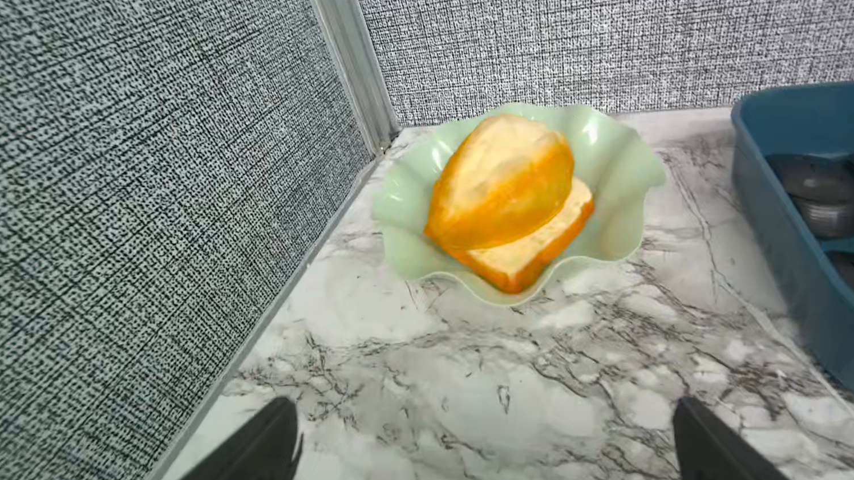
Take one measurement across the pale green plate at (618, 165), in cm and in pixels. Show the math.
Physical span: about 20.7 cm
Edge pixels: (384, 243), (657, 158)
Span in the image = sqrt((657 - 384)^2 + (243 - 158)^2) = 286 px
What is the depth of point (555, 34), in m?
0.475
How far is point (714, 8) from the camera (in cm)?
42.2
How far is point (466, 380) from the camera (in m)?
0.246
